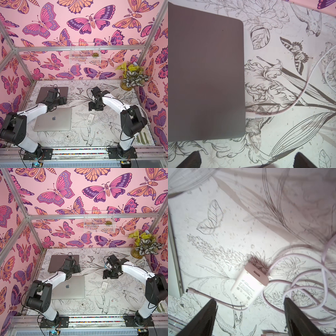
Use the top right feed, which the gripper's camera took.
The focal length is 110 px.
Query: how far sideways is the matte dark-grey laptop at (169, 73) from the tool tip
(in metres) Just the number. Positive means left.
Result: 0.118
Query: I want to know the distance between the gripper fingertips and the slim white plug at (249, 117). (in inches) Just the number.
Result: 3.9
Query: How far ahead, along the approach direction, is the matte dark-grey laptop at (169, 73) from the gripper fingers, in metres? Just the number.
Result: 0.100
